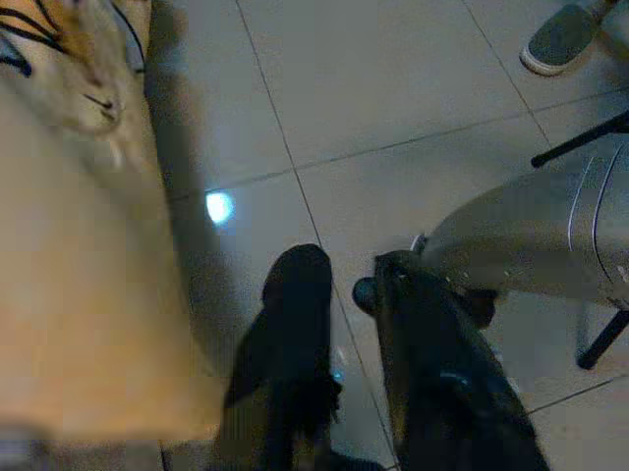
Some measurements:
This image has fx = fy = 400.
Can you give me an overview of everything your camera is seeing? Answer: I'm looking down at a tiled floor with dark lines between the tiles and a bright reflection on it. Two dark, elongated shapes reach in from the bottom, with a blurry tan surface on the left and a rounded grey object with thin black legs on the right. Part of a shoe with a pale sole shows in the top right corner.
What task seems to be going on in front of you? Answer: Unclear; no handling is visible
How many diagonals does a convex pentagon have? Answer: A convex pentagon has five diagonals.
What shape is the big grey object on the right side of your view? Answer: It is rounded, with a smoothly curved side.
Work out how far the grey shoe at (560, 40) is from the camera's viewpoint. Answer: Approximately 913 millimeters.
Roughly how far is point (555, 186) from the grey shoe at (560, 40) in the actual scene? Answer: Approximately 864 millimeters.
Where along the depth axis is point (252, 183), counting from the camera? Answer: Approximately 763 millimeters.
